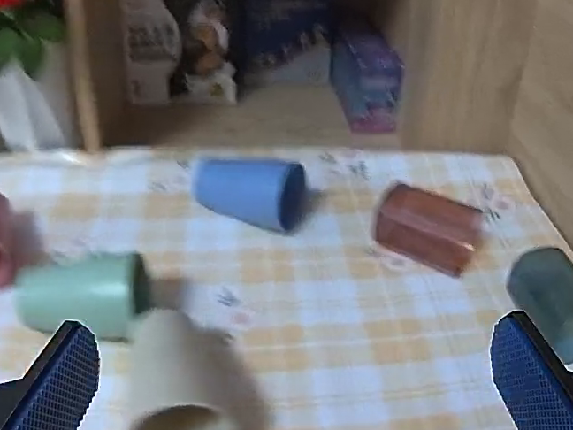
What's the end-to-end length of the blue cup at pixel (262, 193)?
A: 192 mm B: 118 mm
B
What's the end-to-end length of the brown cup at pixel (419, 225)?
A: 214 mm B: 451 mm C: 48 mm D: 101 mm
D
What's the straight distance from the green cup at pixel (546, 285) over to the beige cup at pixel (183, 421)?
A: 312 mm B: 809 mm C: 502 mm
A
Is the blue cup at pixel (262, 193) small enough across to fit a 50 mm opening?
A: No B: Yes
A
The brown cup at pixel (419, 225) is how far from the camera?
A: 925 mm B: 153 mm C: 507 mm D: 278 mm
C
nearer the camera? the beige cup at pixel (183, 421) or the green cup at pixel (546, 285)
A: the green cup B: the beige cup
B
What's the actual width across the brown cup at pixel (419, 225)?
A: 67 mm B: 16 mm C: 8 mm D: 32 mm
A
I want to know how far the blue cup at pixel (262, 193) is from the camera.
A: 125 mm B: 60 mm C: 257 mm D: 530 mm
D
